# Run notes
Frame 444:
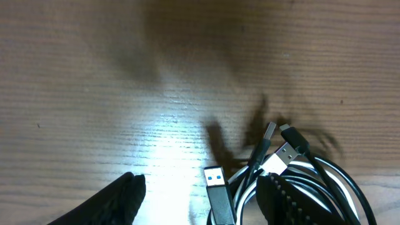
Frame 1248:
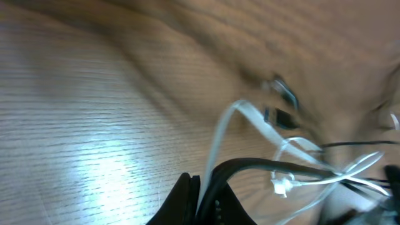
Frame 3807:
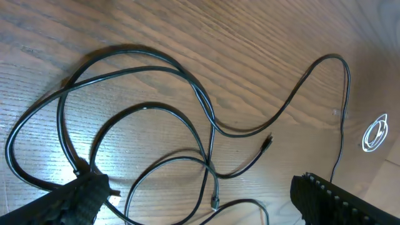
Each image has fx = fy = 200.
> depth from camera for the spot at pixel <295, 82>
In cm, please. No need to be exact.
34 cm from the camera.
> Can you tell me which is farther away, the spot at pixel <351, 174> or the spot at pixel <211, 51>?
That would be the spot at pixel <351, 174>.
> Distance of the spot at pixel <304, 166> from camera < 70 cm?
Yep.
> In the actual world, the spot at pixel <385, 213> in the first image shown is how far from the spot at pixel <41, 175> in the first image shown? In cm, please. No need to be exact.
The distance is about 32 cm.
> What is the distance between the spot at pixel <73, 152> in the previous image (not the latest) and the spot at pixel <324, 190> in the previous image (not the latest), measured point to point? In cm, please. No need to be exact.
Somewhere around 43 cm.
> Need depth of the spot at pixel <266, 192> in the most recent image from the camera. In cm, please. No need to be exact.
Around 41 cm.
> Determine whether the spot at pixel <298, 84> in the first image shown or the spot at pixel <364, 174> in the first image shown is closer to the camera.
Looks like the spot at pixel <298, 84> in the first image shown.
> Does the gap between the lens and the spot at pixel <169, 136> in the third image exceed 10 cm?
Yep.
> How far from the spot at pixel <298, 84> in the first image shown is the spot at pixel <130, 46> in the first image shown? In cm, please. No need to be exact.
Roughly 13 cm in a straight line.
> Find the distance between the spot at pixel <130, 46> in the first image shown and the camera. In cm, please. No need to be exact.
Looks like 14 cm.
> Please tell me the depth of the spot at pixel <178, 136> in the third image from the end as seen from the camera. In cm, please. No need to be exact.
I'd say 16 cm.
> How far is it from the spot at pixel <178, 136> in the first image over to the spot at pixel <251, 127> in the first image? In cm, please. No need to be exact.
Best guess: 6 cm.
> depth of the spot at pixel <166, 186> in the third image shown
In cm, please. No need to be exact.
About 27 cm.
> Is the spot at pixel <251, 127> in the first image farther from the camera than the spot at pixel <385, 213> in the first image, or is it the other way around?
I think the spot at pixel <385, 213> in the first image.
